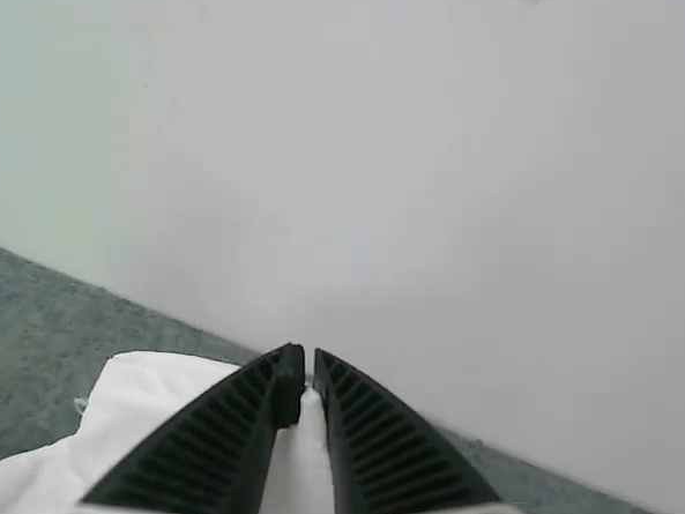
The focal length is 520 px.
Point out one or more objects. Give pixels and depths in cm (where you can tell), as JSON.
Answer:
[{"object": "white shirt", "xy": [147, 385]}, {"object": "pale wall", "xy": [366, 161], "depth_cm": 35.1}]

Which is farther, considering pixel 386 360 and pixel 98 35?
pixel 386 360

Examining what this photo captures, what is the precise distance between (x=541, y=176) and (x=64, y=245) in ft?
1.229

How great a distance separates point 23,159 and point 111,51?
125 mm

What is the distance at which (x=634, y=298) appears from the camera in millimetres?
360

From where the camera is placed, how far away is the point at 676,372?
1.264ft

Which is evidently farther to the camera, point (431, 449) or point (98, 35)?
point (98, 35)

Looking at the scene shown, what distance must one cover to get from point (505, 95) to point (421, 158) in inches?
2.44

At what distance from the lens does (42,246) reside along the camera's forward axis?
441 millimetres

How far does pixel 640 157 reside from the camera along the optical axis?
312mm

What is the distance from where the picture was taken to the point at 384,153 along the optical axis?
1.135 ft

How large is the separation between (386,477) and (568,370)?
0.366m

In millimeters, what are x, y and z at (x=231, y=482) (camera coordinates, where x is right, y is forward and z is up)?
(-18, 86, -37)

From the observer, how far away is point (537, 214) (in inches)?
13.58

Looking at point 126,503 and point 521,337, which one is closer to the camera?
point 126,503

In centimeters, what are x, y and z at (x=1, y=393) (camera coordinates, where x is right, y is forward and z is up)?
(-24.3, 36.9, -9.7)

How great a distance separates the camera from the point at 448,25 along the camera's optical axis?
0.302 m

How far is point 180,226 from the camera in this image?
40.4cm
